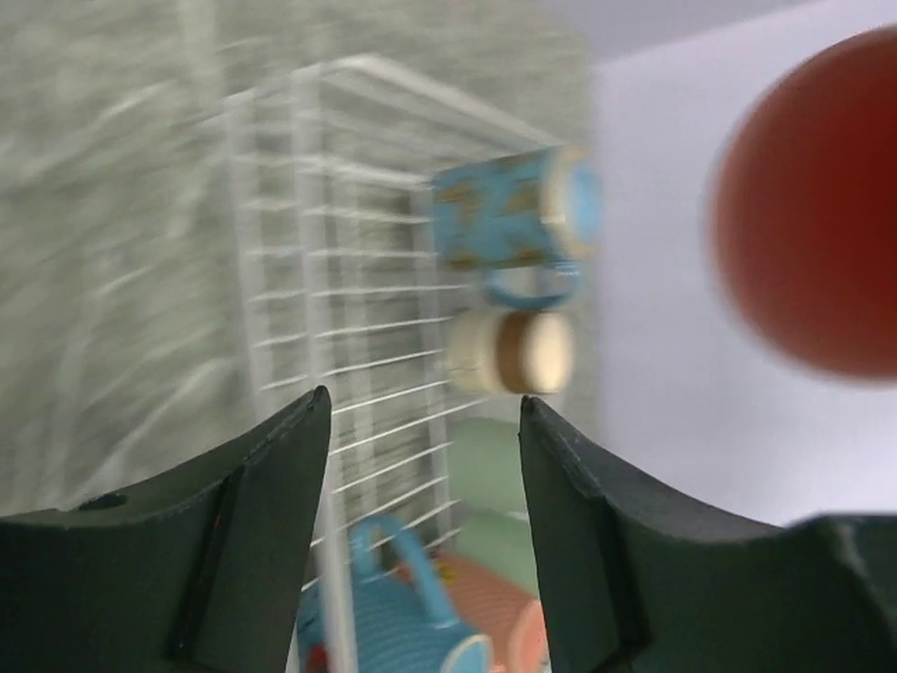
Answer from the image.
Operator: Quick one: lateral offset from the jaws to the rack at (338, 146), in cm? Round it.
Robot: 8 cm to the left
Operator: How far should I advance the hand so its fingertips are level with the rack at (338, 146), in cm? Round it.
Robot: approx. 30 cm
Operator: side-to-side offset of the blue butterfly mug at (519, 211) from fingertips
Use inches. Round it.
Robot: 2 in to the right
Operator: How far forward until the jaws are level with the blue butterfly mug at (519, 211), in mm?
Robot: approx. 235 mm
